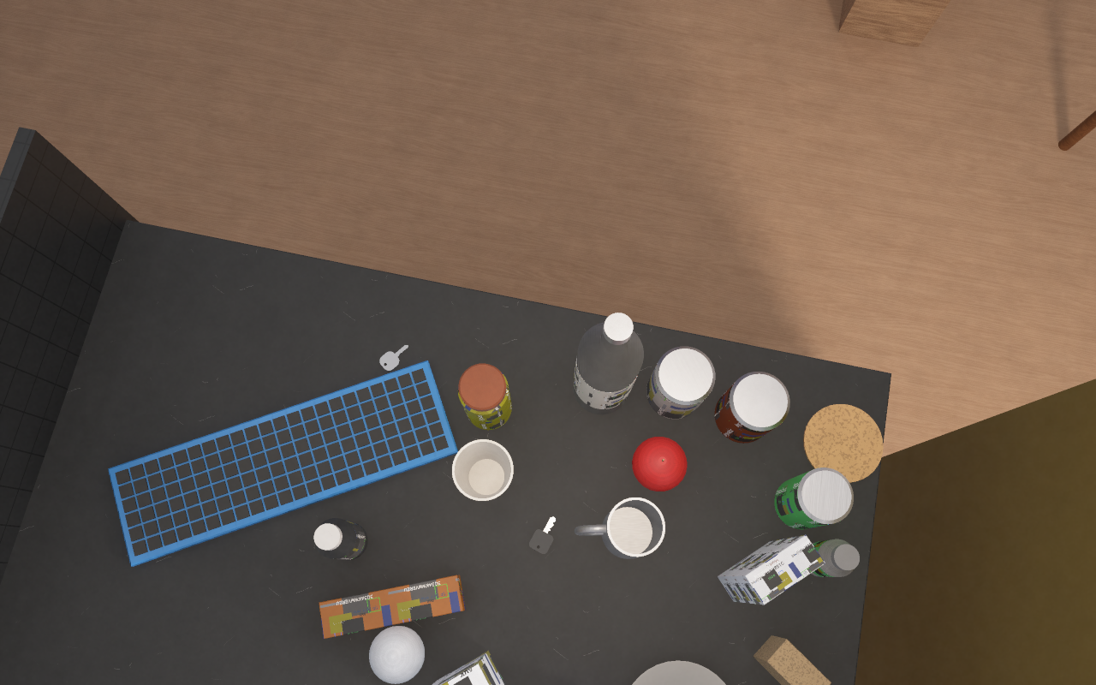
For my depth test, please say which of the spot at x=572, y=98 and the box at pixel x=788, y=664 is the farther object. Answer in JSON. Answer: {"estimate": "spot at x=572, y=98"}
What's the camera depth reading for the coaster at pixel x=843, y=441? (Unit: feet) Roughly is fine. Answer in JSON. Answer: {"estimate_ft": 4}
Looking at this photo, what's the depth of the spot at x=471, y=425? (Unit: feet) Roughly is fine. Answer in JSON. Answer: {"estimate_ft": 4}
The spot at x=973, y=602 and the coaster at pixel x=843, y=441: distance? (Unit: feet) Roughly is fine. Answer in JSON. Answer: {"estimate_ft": 1}
